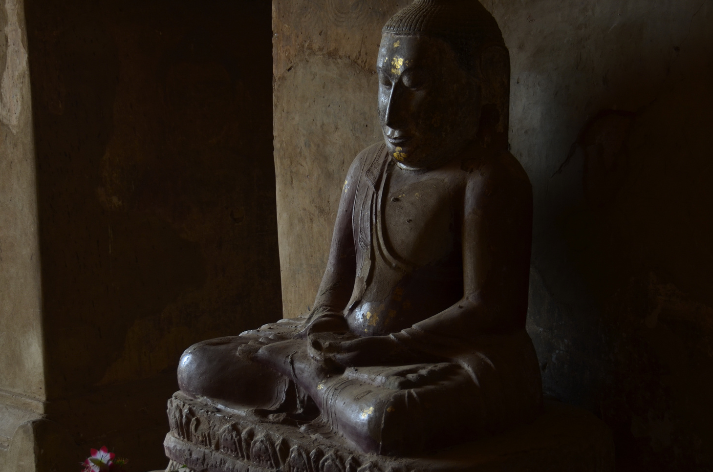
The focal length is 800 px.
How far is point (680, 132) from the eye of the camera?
238 centimetres

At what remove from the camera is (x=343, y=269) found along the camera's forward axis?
2.75 meters

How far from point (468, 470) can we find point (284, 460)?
1.77ft

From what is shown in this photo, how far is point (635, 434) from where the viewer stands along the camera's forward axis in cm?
258

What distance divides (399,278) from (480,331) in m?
0.32

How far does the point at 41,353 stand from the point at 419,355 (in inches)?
106

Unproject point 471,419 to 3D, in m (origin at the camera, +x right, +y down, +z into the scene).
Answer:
(0.30, 0.47, 2.08)

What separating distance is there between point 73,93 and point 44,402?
164 centimetres

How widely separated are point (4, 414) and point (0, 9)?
84.4 inches

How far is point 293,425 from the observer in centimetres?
230

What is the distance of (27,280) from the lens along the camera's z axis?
4195mm

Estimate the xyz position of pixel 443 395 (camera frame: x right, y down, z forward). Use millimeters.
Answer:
(222, 406, 2052)

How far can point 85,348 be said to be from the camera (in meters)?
4.41

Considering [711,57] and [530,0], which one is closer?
[711,57]

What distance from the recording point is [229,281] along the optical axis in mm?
5126

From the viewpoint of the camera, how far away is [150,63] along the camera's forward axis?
4.67 meters

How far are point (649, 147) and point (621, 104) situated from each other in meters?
0.18

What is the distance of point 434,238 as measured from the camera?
246 cm

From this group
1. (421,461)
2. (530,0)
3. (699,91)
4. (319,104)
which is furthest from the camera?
(319,104)

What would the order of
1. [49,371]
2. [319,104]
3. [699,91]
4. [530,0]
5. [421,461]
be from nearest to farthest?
[421,461] < [699,91] < [530,0] < [319,104] < [49,371]

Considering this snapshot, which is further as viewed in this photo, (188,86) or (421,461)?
(188,86)

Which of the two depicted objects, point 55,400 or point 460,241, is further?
point 55,400

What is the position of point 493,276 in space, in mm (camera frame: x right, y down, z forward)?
(396, 118, 2324)
